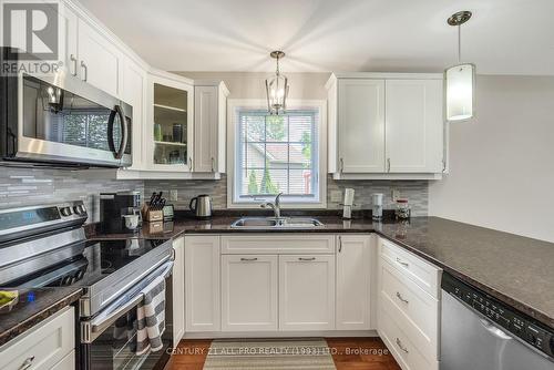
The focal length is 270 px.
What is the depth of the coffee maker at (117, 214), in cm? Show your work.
Opposite edges: (120, 191), (120, 233)
Actual span ≈ 30.3 cm
Apparent span = 233 - 191 = 42 px
Depth = focal length * actual span / apparent span = 270 * 30.3 / 42 = 194.8 cm
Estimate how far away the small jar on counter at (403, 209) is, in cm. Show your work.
Opposite edges: (402, 198), (402, 219)
Actual span ≈ 19.6 cm
Apparent span = 219 - 198 = 21 px
Depth = focal length * actual span / apparent span = 270 * 19.6 / 21 = 252.0 cm
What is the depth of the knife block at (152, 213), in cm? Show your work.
Opposite edges: (141, 213), (163, 213)
Actual span ≈ 17.7 cm
Apparent span = 163 - 141 = 22 px
Depth = focal length * actual span / apparent span = 270 * 17.7 / 22 = 217.2 cm
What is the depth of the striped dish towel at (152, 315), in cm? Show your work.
Opposite edges: (155, 278), (153, 352)
Actual span ≈ 35.6 cm
Apparent span = sqrt((155 - 153)^2 + (352 - 278)^2) = 74 px
Depth = focal length * actual span / apparent span = 270 * 35.6 / 74 = 129.9 cm
